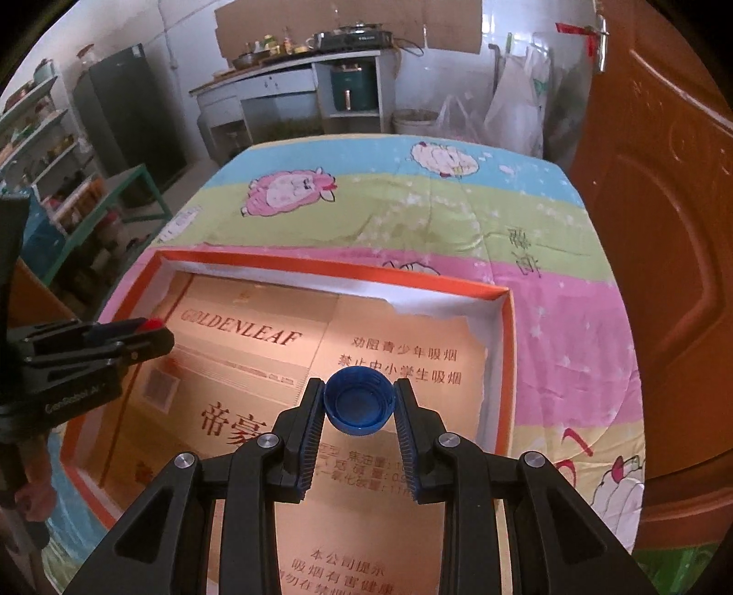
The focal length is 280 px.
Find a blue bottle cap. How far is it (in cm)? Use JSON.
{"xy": [360, 406], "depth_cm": 11.4}
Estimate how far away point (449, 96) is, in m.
0.80
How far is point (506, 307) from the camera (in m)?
0.15
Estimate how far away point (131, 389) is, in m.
0.17
